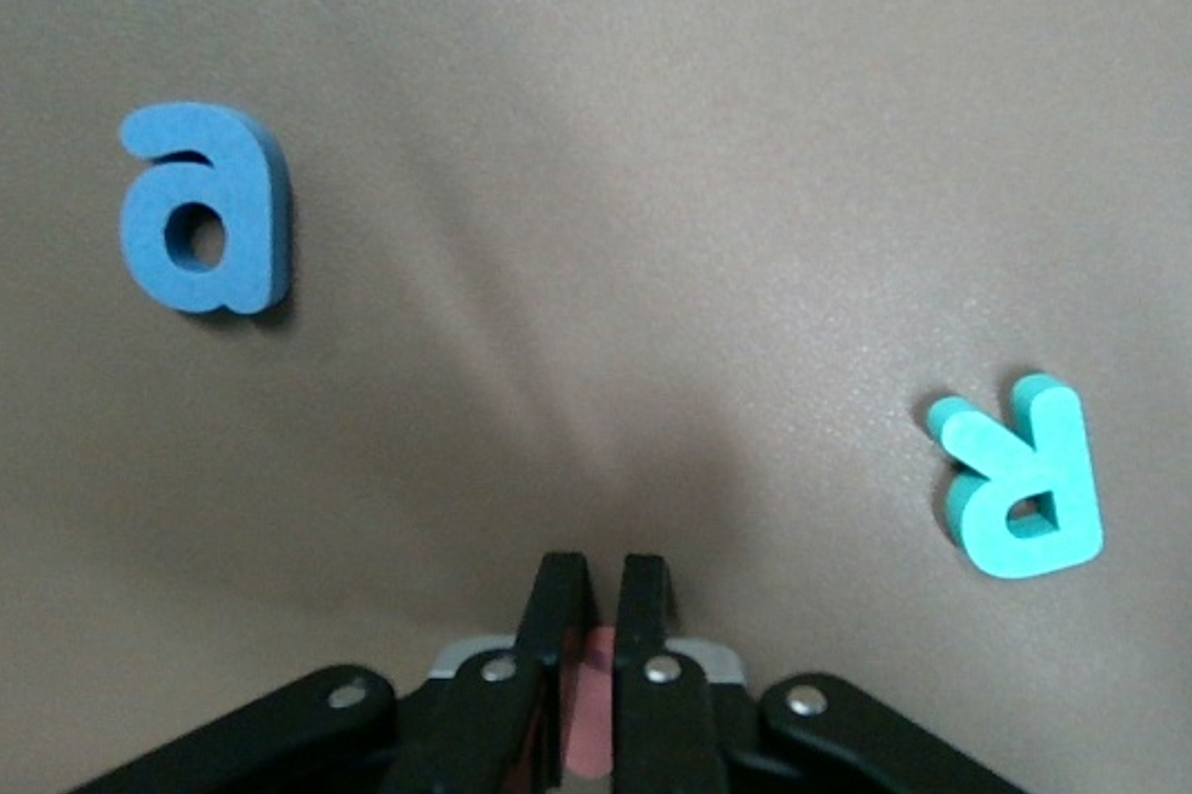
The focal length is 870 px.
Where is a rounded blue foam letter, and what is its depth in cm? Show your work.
Pixel: (212, 154)
Endpoints: (204, 105), (204, 310)
Apparent span = 310 - 105 = 205 px
Actual span: about 3.2 cm
Depth = focal length * actual span / apparent span = 870 * 3.2 / 205 = 13.6 cm
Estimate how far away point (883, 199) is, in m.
0.149
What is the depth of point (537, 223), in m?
0.146
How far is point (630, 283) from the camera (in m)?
0.148
